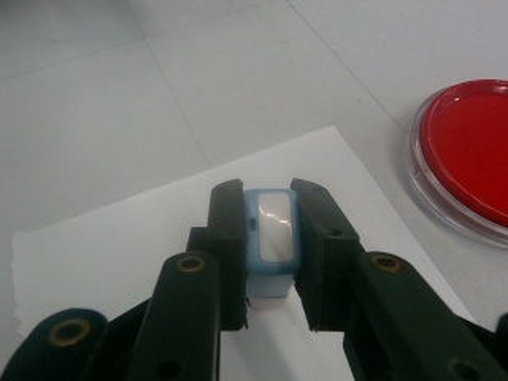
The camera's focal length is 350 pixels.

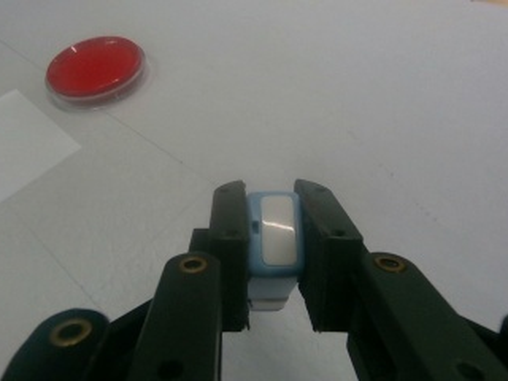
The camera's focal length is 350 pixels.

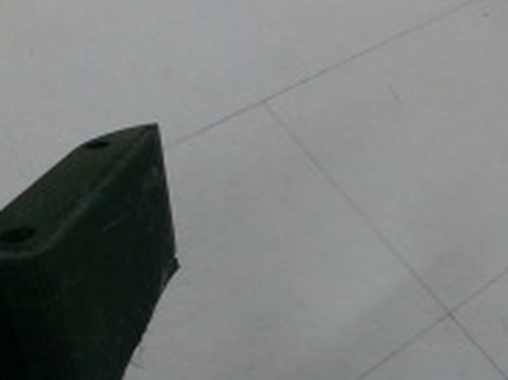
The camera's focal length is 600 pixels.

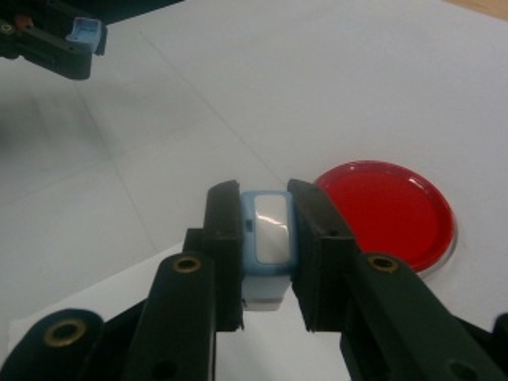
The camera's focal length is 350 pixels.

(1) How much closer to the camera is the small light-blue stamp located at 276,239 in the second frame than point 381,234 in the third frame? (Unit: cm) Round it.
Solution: 8 centimeters.
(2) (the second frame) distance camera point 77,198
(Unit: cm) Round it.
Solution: 21 centimeters.
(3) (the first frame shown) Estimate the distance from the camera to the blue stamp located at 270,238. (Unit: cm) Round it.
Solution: 9 centimeters.
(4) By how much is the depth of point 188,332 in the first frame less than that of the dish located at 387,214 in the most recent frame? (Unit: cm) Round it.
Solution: 14 centimeters.
